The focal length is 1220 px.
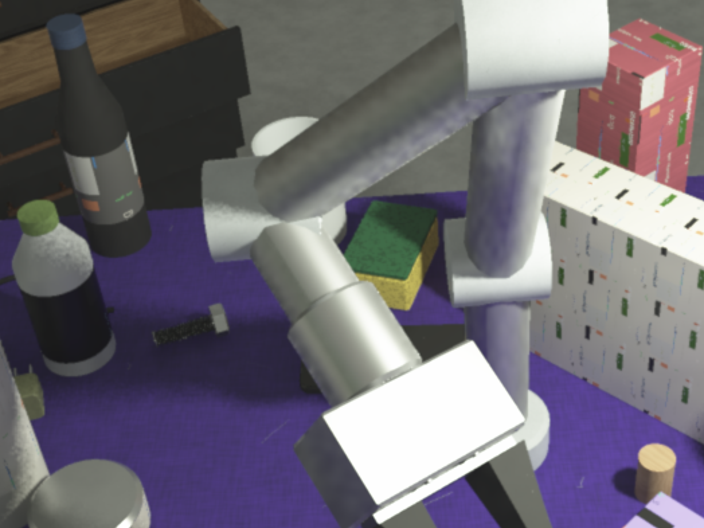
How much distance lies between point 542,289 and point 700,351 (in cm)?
14.9

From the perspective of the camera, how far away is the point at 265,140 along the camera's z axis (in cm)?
111.3

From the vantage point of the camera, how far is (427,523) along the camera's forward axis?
627 millimetres

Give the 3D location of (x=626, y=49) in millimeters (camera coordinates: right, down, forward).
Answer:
(220, -172, 994)

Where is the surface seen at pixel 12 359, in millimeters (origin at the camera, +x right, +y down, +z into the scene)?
(-294, 83, 1050)

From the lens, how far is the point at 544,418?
0.90m

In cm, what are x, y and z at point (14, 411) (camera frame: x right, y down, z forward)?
(-24.0, 10.5, 86.0)

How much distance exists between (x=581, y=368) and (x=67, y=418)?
0.42 metres

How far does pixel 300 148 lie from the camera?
0.65 meters

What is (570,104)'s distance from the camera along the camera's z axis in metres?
2.89

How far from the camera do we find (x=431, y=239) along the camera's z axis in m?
1.09

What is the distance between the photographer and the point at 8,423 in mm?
855

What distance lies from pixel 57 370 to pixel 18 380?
4.6 cm

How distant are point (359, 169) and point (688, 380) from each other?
37.5cm

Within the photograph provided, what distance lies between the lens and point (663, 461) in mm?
859

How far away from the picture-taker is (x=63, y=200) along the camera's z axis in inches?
85.62
